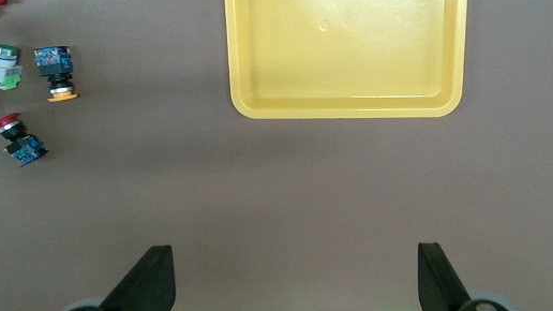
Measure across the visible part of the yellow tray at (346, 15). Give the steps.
Real size: about 33.1 cm
Edges: (227, 23), (464, 19)
Size in pixels = sqrt((464 - 227)^2 + (23 - 19)^2) = 237 px
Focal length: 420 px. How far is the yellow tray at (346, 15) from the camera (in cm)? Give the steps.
Distance = focal length * real size / size in pixels = 420 * 33.1 / 237 = 58.7 cm
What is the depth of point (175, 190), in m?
0.668
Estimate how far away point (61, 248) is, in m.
0.699
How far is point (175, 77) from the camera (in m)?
0.630
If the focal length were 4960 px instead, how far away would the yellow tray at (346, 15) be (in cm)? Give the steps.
Distance = focal length * real size / size in pixels = 4960 * 33.1 / 237 = 692.7 cm
